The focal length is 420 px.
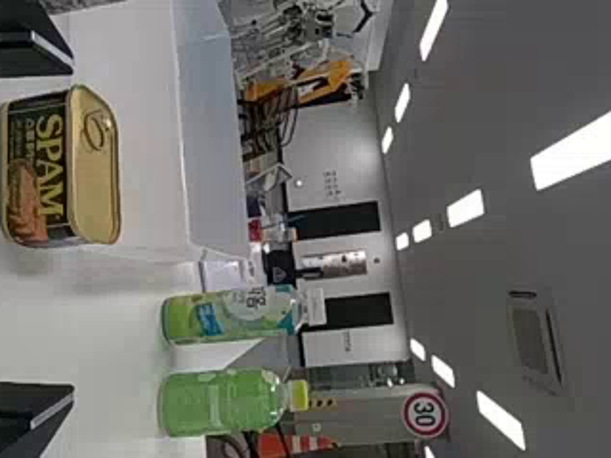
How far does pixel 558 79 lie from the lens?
306.2cm

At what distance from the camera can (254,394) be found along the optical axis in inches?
16.85

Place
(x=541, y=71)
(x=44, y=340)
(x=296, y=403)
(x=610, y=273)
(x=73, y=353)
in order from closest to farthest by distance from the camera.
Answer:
(x=44, y=340), (x=73, y=353), (x=296, y=403), (x=610, y=273), (x=541, y=71)

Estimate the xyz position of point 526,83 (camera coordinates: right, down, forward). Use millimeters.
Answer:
(1770, -1180, 3451)

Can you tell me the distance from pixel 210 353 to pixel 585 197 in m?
3.083

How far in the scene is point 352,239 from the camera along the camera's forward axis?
874.3 centimetres

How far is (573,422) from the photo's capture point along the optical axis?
10.893ft

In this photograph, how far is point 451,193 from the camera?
5.259 meters

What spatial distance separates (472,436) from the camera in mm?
5434

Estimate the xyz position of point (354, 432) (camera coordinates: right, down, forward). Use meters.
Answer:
(0.801, 3.404, 6.996)

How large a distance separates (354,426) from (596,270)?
5.223 m

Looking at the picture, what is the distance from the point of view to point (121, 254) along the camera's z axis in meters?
0.364

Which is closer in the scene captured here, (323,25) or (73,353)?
(73,353)

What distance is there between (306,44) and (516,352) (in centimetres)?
359.0

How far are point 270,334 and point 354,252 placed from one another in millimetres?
8371

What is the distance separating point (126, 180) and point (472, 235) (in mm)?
4876

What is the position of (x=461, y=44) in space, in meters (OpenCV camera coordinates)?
(1.661, -1.982, 4.549)

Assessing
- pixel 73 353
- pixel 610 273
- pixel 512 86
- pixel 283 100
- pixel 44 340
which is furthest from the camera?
pixel 283 100

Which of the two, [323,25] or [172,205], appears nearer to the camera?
[172,205]

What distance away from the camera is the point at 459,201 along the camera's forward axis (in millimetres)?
5057

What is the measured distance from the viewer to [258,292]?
0.464 metres

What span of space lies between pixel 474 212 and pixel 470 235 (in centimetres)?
32.4

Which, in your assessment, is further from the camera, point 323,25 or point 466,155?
point 466,155
